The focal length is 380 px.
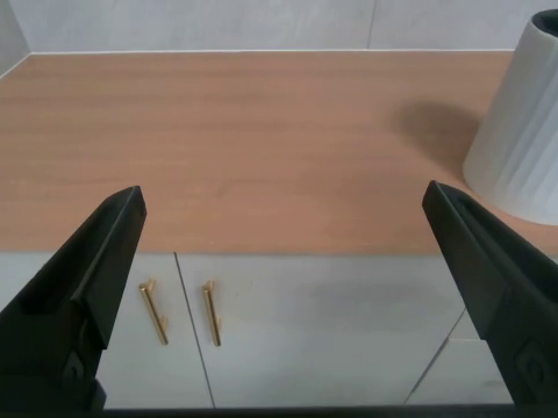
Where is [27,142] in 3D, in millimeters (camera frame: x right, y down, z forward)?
(-403, -107, 577)

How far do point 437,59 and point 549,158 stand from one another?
54.0 cm

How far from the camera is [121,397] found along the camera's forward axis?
855mm

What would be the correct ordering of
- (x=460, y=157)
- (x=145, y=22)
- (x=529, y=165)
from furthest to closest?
(x=145, y=22) → (x=460, y=157) → (x=529, y=165)

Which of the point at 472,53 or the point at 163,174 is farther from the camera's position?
the point at 472,53

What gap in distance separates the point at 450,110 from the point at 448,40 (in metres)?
0.303

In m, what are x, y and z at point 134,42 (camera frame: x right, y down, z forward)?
(-0.339, -0.389, 0.860)

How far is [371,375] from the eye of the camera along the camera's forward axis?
0.748m

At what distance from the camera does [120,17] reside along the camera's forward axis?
0.821 metres

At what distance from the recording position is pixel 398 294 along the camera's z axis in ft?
1.721

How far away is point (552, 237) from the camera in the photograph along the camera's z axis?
0.457 metres

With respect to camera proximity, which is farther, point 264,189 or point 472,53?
point 472,53

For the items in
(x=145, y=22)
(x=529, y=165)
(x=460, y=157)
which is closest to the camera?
(x=529, y=165)

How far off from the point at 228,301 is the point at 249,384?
1.155ft

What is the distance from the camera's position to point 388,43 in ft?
2.911

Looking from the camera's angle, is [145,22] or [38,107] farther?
[145,22]

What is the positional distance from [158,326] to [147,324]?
0.049 m

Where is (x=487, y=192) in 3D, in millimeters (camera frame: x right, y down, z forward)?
(261, -21, 486)

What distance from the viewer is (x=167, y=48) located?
2.870ft

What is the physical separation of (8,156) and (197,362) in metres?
0.474

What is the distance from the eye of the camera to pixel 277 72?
0.801 metres

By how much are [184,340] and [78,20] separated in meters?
0.738

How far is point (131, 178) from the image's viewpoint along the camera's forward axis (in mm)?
511
